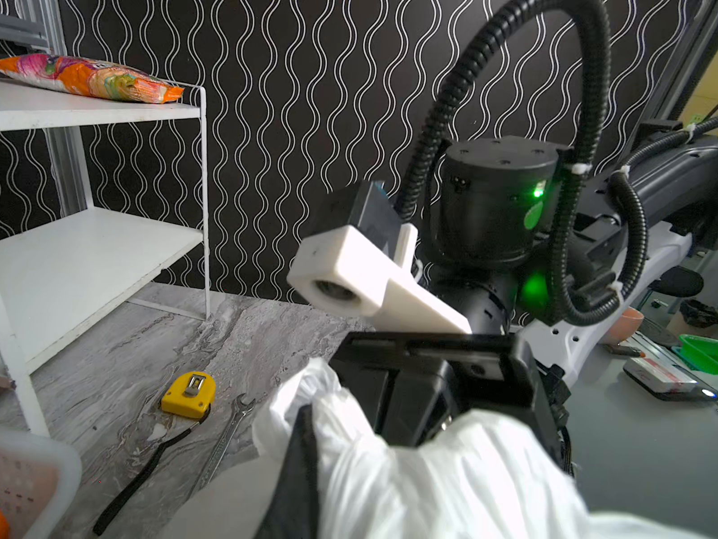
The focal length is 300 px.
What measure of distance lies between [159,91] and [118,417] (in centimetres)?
37.5

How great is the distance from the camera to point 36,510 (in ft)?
0.714

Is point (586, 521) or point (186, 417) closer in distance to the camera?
point (586, 521)

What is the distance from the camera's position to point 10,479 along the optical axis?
21.6 cm

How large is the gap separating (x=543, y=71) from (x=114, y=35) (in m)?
0.708

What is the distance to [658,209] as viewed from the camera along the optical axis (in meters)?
0.282

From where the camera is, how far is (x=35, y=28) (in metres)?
0.393

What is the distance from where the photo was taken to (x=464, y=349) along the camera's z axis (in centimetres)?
14.5

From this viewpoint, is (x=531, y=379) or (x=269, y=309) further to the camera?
(x=269, y=309)

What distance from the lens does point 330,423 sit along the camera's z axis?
0.273 feet

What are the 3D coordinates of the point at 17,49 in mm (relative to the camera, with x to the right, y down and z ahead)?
(-533, -319, 388)

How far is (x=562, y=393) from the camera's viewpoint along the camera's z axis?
35.0 centimetres

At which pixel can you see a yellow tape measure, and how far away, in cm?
[189,394], 37.5 cm

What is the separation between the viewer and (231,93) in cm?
48.5

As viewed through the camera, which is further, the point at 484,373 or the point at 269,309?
the point at 269,309

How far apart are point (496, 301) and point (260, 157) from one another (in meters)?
0.483

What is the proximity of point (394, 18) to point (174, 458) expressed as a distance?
2.079ft

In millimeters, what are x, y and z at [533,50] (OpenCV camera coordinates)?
(272, -323, 494)

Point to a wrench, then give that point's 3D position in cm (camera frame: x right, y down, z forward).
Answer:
(225, 435), at (-16.9, 19.2, 36.9)
